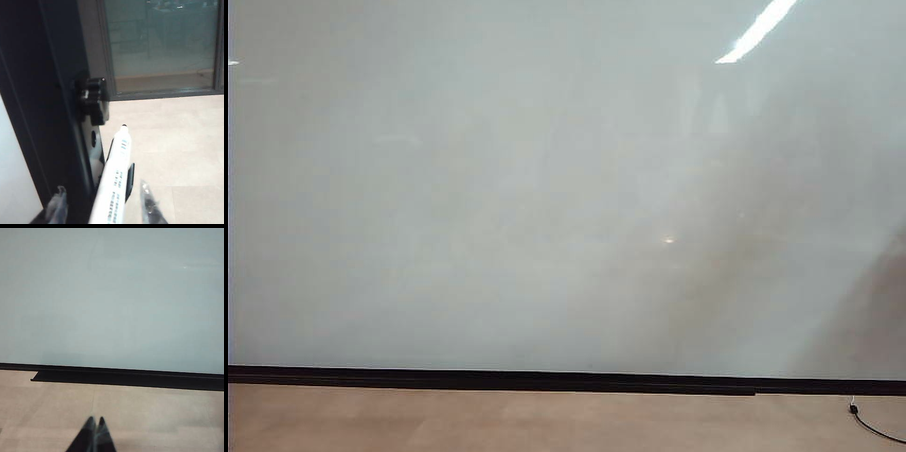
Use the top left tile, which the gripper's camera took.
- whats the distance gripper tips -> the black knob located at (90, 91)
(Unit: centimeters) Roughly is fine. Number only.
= 5
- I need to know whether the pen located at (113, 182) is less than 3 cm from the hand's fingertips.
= yes
